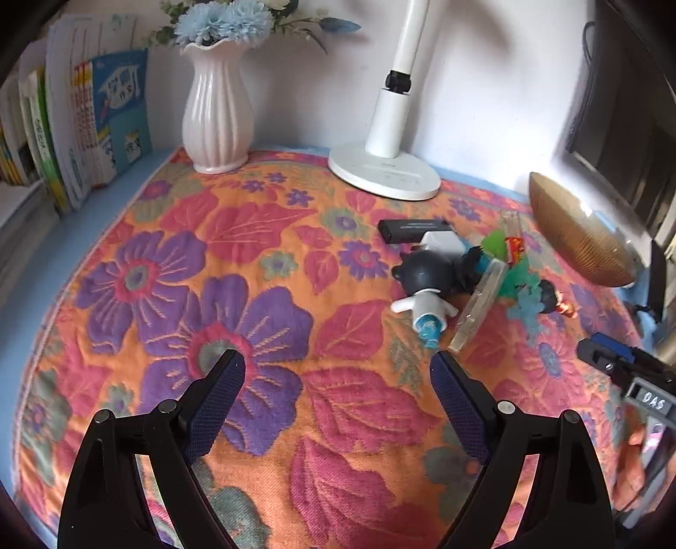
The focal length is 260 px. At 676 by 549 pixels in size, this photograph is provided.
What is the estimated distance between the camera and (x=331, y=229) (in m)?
0.226

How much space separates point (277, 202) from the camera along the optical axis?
0.789ft

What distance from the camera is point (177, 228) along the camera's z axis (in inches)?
7.63

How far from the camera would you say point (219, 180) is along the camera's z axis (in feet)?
0.854

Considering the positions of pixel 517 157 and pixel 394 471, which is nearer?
pixel 394 471

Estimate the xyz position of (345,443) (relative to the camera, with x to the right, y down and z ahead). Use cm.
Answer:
(0.5, 8.0, 11.2)

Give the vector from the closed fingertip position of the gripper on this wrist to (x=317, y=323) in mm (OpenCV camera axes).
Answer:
(-11, -9, 28)

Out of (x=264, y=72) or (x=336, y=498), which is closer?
(x=336, y=498)

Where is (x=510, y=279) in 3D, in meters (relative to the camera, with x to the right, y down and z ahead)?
(0.151, -0.002, 0.188)

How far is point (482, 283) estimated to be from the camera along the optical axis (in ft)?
0.505

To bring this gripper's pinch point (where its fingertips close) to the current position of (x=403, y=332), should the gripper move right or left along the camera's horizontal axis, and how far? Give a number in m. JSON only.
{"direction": "right", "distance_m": 0.045}

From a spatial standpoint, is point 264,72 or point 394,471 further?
point 264,72

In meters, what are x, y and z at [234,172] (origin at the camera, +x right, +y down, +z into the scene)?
(-0.122, -0.133, 0.278)

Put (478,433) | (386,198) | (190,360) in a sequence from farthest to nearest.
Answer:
(386,198)
(190,360)
(478,433)

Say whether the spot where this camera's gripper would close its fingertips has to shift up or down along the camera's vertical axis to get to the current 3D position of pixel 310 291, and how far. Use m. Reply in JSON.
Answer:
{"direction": "up", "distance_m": 0.029}

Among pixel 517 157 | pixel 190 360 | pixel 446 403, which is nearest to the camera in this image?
pixel 446 403

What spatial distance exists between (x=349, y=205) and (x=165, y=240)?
179 millimetres

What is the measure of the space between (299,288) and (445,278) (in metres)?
0.100

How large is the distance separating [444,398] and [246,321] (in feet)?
0.386

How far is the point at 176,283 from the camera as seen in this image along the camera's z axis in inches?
6.15

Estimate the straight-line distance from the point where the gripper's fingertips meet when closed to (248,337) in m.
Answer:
0.052

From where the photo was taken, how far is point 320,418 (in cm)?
12.0

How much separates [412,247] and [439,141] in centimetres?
31.3

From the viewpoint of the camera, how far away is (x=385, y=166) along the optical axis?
31.6 centimetres

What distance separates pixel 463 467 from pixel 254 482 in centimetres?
11.0

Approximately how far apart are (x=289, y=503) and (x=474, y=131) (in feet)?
1.838

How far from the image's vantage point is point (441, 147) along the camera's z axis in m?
0.407
